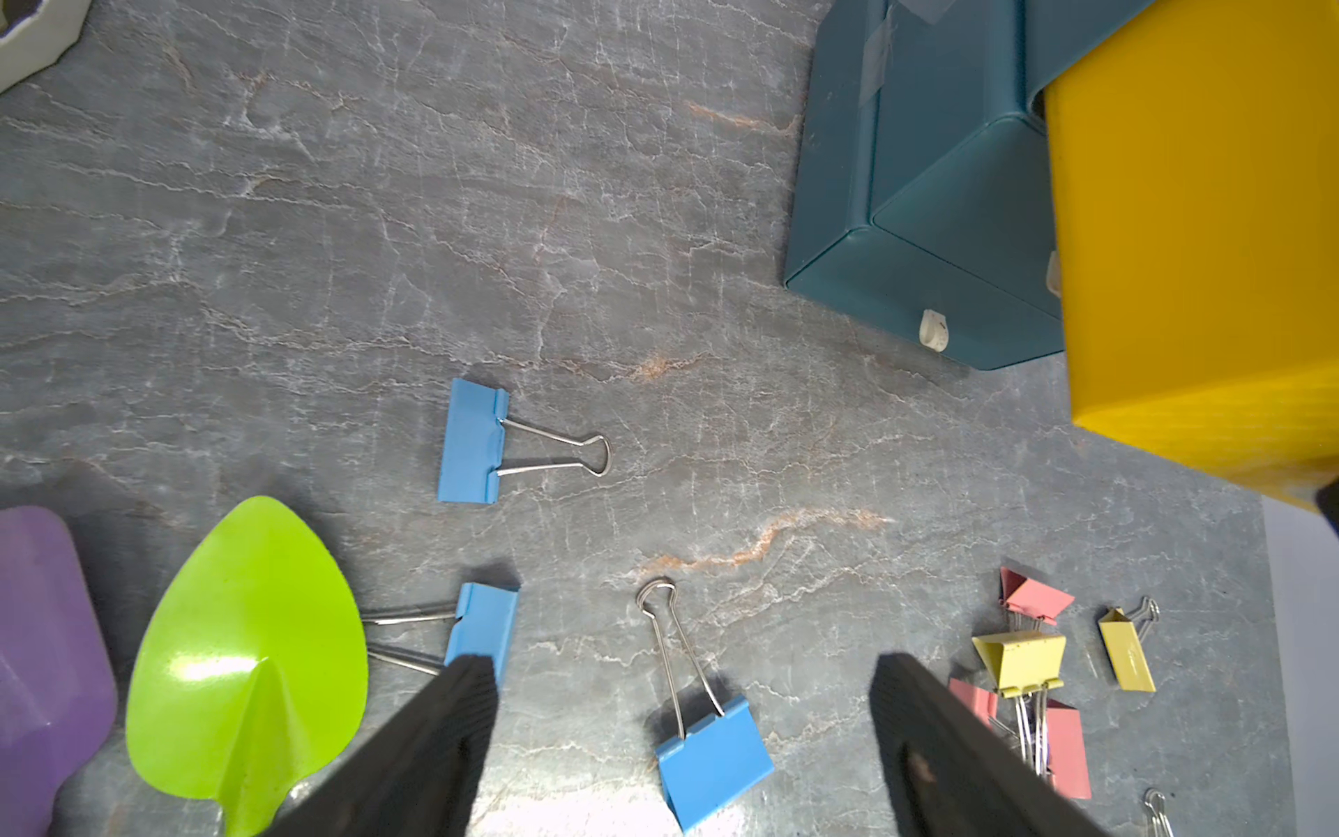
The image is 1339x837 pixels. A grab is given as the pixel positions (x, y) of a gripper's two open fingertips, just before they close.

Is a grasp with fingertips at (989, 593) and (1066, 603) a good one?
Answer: Yes

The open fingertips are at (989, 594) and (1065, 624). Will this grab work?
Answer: Yes

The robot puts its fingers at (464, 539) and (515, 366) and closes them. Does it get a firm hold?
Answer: Yes

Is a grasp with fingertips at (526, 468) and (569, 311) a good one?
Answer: No

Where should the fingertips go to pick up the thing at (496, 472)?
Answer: [[478, 535], [487, 360]]

